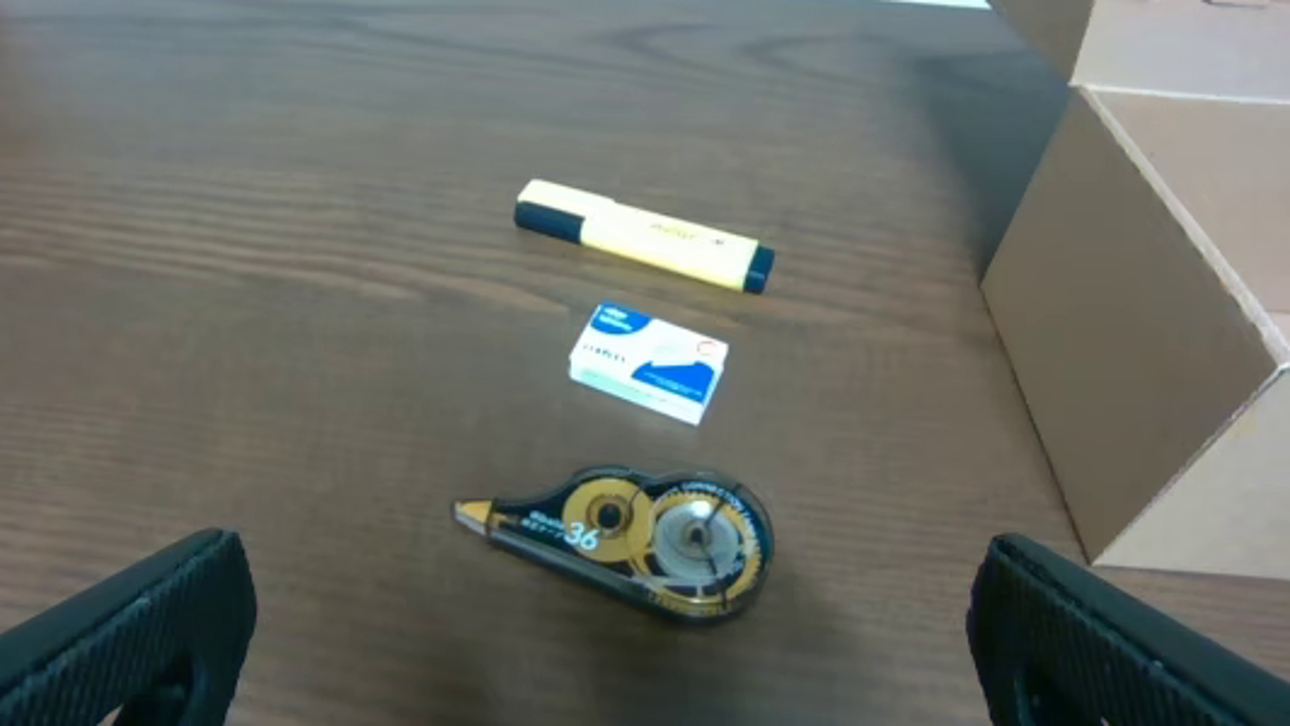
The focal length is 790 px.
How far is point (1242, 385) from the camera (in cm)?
19.9
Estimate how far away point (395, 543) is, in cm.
24.7
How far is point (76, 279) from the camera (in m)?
0.327
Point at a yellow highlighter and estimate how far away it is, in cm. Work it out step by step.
Position in the image: (715, 257)
Endpoints: (519, 199), (768, 272)
Span in pixels = √((768 − 519)² + (272 − 199)²) = 259 px
Actual span ≈ 11.4 cm
Distance = focal length × actual span / span in pixels = 790 × 11.4 / 259 = 34.8 cm
